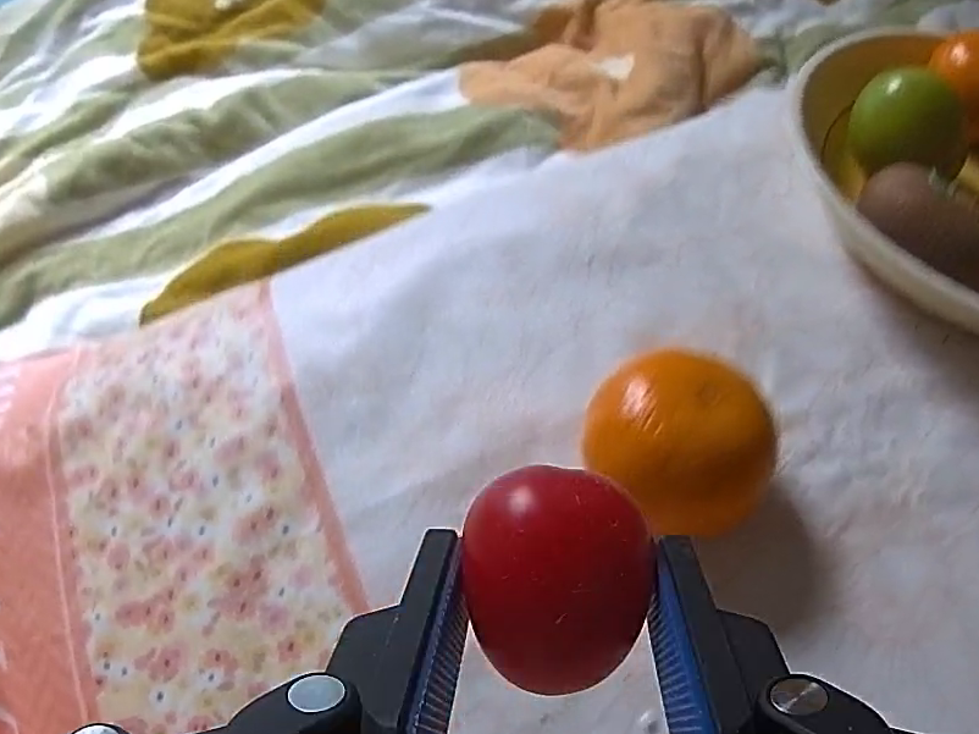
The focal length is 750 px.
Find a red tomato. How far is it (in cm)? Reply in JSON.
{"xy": [559, 562], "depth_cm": 10.0}
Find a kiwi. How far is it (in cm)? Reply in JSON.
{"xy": [939, 225], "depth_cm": 24.0}
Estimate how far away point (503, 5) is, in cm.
69.7
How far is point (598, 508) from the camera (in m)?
0.106
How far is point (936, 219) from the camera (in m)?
0.240
